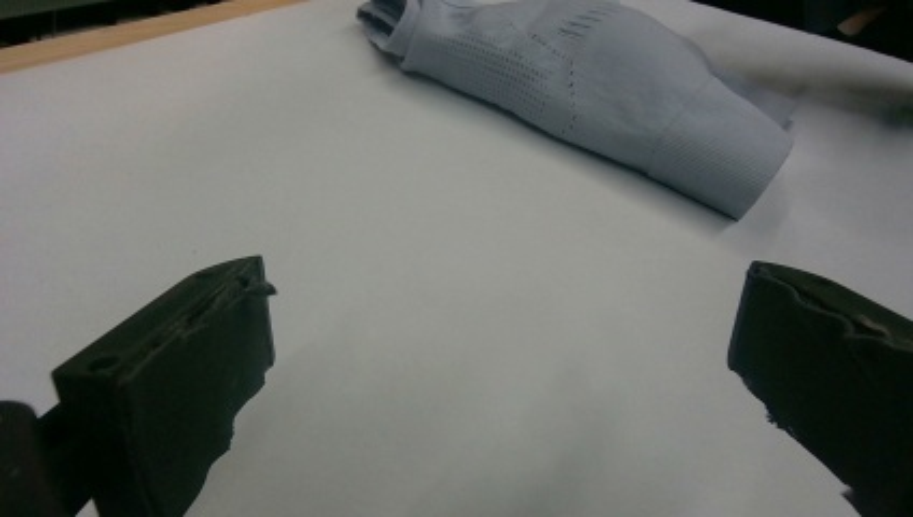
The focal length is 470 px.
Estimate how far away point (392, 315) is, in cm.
18.6
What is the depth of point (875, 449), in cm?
6.2
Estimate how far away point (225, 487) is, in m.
0.137
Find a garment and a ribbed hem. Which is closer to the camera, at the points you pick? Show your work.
Garment: at (578, 63), depth: about 27.1 cm
Ribbed hem: at (724, 145), depth: about 23.6 cm
Depths: 23.6 < 27.1
Closer: ribbed hem
